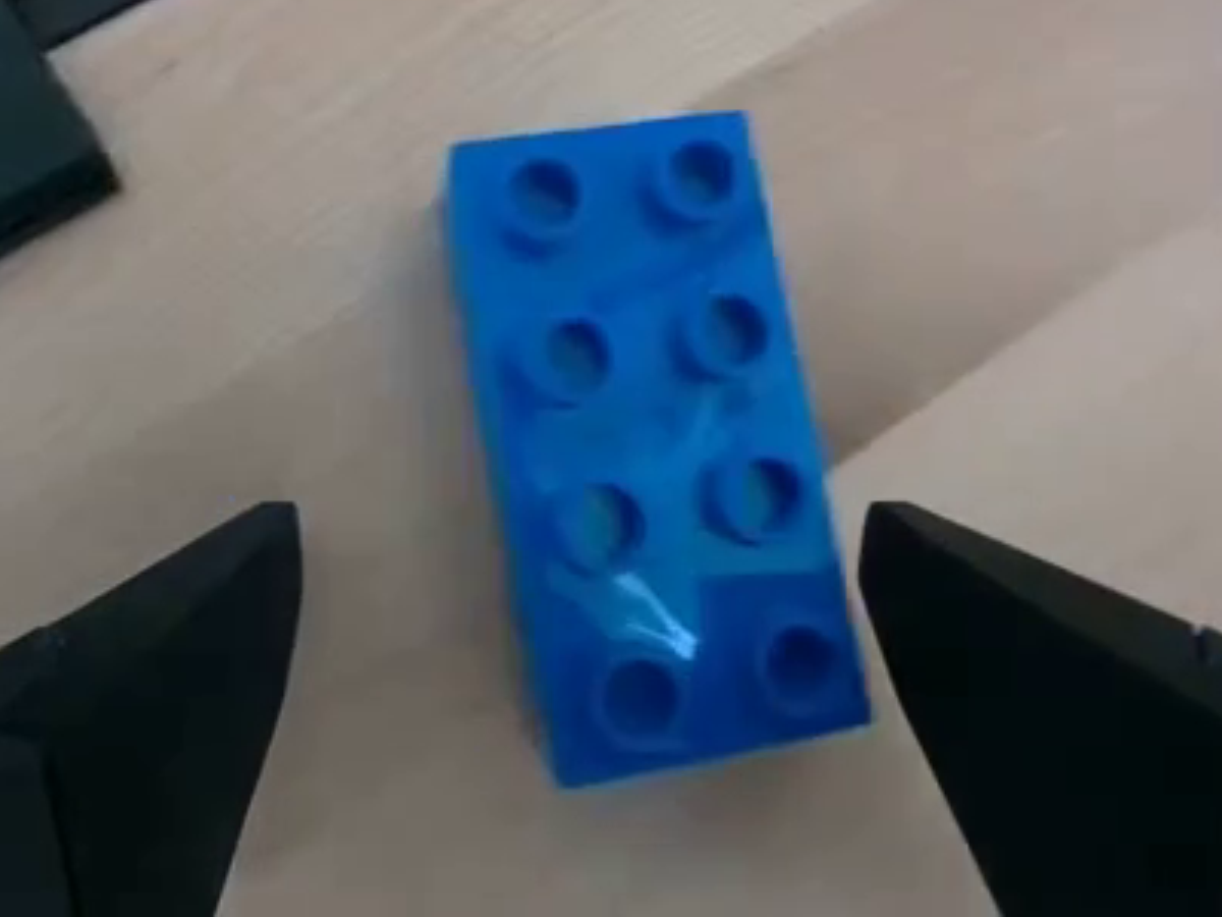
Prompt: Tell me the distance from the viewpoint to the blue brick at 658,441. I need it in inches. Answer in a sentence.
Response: The camera sees the blue brick at 658,441 at a depth of 4 in.

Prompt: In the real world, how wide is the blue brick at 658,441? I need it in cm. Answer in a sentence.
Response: The true width of the blue brick at 658,441 is 3 cm.

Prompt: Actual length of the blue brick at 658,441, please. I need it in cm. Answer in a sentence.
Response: The longest visible dimension of the blue brick at 658,441 is 6 cm.

